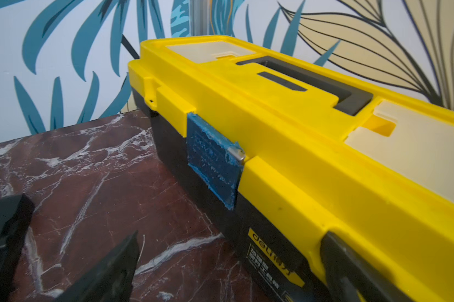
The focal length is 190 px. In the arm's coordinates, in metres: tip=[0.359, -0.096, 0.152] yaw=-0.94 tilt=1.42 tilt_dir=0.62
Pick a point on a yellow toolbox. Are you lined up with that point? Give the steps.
Yellow toolbox: at (283, 146)
Going straight down, the gripper lands: below the image
Gap right in the image: about 0.026 m
Gap up in the image: about 0.028 m
Image right, in the arm's axes = (cos(yaw), sin(yaw)) = (cos(-0.94), sin(-0.94)) = (0.590, -0.808)
Image up, in the arm's axes = (-sin(yaw), cos(yaw)) = (0.808, 0.590)
Move = gap right * image right + gap up * image up = 0.026 * (0.590, -0.808) + 0.028 * (0.808, 0.590) = (0.038, -0.004) m
Goal = tip + move = (0.359, -0.096) + (0.038, -0.004) = (0.397, -0.100) m
Distance to move = sqrt(0.038^2 + (-0.004)^2) = 0.038 m
Lined up (within 0.02 m)? 0.038 >= 0.02, so no
